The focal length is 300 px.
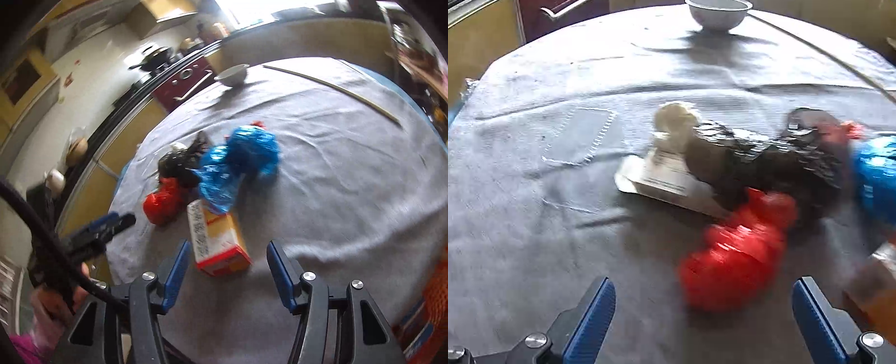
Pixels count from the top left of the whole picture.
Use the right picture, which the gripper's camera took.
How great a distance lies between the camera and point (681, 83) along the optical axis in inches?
14.02

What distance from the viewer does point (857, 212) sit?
0.227m

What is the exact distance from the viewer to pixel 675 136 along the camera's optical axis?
24.4cm

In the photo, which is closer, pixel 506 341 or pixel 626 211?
pixel 506 341

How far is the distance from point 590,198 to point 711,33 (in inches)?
15.74

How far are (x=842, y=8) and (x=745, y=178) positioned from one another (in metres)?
1.539

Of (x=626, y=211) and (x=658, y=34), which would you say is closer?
(x=626, y=211)

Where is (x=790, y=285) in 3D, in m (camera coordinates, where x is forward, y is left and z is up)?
(0.186, -0.081, -0.072)

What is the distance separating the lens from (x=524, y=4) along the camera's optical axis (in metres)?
0.560

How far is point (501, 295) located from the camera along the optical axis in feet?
0.583

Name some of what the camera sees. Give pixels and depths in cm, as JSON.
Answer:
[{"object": "red bag", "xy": [736, 259], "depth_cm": 15.4}, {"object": "flat white packet", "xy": [664, 181], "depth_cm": 22.3}, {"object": "white bowl", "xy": [717, 12], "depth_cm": 44.3}, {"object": "thin pale stick", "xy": [862, 77], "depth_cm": 41.8}, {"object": "pale crumpled wad", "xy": [675, 118], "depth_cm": 25.2}, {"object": "blue bag", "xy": [891, 181], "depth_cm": 16.7}]

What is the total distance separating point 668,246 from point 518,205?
135 mm

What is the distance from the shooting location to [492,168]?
262mm

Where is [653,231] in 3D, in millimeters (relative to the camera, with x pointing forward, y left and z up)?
(216, 14, -36)

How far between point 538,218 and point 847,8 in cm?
163.8

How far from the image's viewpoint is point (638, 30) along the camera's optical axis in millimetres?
498

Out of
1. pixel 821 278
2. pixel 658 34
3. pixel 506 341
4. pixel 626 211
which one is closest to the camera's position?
pixel 506 341

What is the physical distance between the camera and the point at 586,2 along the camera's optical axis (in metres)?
0.847
